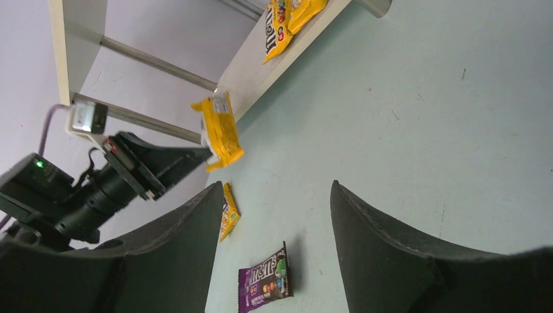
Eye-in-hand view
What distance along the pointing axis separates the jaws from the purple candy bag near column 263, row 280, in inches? Approximately 0.9 inches.
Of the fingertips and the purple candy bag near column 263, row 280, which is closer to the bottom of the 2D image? The purple candy bag near column 263, row 280.
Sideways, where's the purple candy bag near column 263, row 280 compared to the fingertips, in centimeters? 1.8 centimeters left.
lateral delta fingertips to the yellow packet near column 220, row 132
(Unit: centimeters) 8.0 centimeters left.
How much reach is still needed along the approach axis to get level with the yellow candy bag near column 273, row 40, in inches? Approximately 11.6 inches.
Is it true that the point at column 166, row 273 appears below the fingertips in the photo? Yes.
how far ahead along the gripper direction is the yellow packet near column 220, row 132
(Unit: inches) Approximately 7.6 inches.
